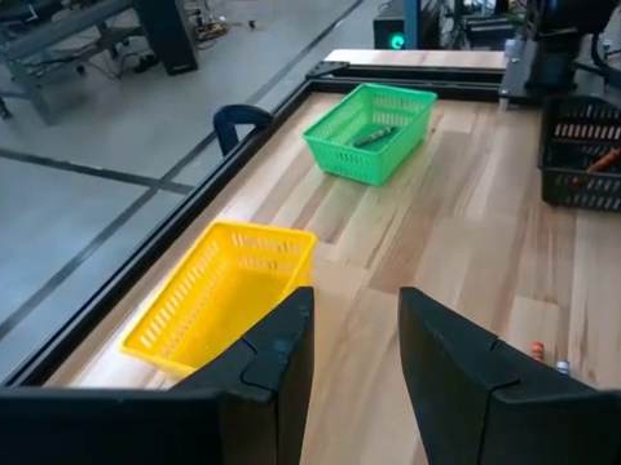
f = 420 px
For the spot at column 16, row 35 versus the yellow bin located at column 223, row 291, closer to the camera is the yellow bin located at column 223, row 291.
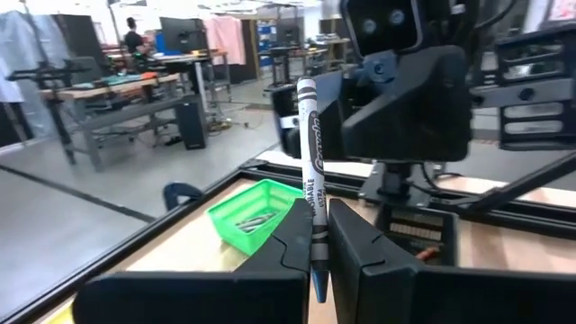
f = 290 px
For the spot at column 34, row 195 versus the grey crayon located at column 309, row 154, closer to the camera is the grey crayon located at column 309, row 154.
